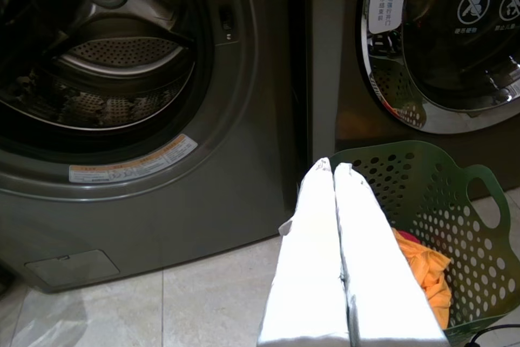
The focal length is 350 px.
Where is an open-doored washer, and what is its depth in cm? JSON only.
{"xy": [126, 169], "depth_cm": 68.5}
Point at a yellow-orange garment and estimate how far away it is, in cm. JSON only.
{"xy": [428, 262], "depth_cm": 73.3}
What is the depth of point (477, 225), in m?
0.649
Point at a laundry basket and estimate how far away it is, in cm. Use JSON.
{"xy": [419, 181], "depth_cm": 81.4}
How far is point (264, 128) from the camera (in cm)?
69.2
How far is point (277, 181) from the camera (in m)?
0.818
